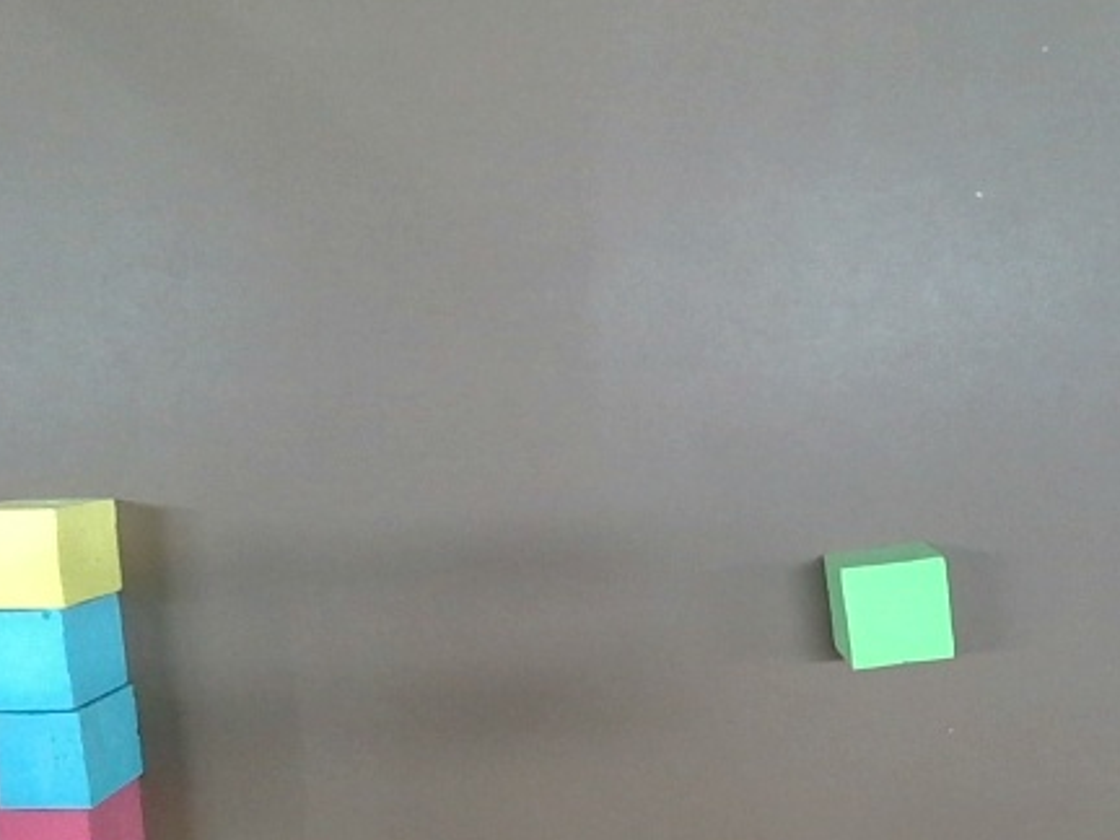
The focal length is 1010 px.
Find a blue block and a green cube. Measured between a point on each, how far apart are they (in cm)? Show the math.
Blue block: at (37, 657), depth ≈ 58.4 cm
Green cube: at (890, 597), depth ≈ 56.5 cm
Difference across the image ≈ 49.7 cm
Depth difference = 58.4 - 56.5 = 1.9 cm
Total distance = sqrt(difference across the image^2 + depth difference^2) = sqrt(49.7^2 + 1.9^2) = 49.7 cm
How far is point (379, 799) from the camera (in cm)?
65.7
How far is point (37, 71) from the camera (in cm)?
58.8
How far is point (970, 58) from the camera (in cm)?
57.0
